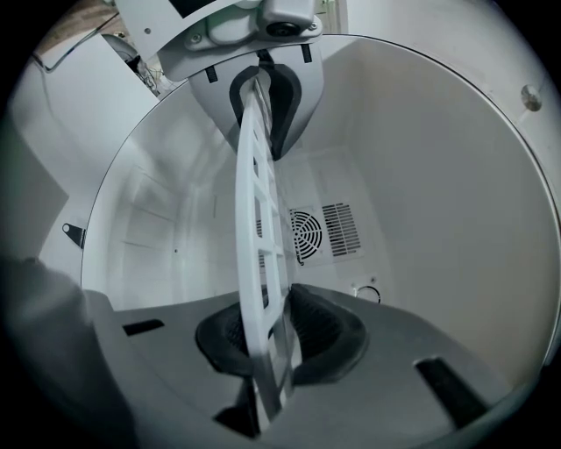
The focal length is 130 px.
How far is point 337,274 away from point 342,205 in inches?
4.65

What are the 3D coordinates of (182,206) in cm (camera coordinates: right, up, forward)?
(-24.0, 3.7, 27.5)

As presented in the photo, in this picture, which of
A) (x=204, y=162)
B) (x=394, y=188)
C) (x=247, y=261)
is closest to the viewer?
(x=247, y=261)

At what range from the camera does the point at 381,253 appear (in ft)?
0.602

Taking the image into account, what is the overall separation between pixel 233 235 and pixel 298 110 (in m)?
0.234

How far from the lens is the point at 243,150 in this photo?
8.3cm

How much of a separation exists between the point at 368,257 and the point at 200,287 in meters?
0.330

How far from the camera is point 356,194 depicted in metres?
0.223

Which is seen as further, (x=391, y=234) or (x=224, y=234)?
(x=224, y=234)

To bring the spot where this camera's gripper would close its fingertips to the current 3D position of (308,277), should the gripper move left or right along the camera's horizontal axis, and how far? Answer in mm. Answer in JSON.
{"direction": "right", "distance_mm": 49}

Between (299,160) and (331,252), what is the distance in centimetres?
19.5

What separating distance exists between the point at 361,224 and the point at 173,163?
1.306ft

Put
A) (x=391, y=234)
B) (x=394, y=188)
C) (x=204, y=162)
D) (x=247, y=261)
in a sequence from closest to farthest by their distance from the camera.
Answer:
(x=247, y=261) < (x=394, y=188) < (x=391, y=234) < (x=204, y=162)

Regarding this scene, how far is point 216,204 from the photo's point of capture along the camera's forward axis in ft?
0.967

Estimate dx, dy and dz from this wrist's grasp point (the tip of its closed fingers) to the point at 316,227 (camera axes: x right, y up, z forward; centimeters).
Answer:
(6.4, 4.3, 11.5)

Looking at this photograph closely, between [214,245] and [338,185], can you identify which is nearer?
[338,185]

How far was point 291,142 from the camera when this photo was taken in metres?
0.119

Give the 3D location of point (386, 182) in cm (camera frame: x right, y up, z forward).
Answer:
(14.4, 5.5, 15.5)

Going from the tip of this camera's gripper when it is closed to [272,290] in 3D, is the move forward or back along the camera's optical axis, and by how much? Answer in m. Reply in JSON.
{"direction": "back", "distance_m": 0.025}

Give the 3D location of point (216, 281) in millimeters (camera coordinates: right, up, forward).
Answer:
(-134, -122, 242)

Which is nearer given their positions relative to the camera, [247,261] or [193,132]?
[247,261]

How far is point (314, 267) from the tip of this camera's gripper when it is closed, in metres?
0.116

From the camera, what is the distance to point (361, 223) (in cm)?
20.7

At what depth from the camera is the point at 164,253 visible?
8.44 inches

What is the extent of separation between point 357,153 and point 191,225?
0.390 m

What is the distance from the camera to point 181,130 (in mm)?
173

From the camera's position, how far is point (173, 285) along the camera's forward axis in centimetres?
21.5
